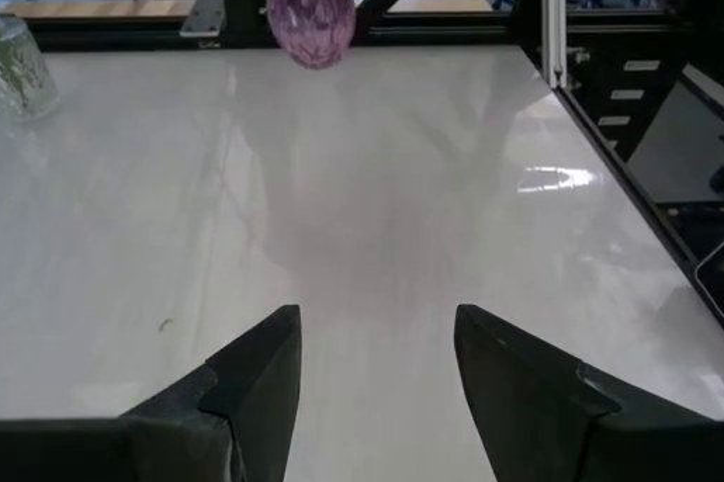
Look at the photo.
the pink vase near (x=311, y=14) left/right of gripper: left
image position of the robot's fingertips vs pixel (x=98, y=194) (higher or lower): lower
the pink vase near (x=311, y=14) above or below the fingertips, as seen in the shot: above
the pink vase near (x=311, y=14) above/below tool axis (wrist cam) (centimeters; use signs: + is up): 9.7
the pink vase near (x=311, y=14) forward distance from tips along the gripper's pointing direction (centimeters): 22.9
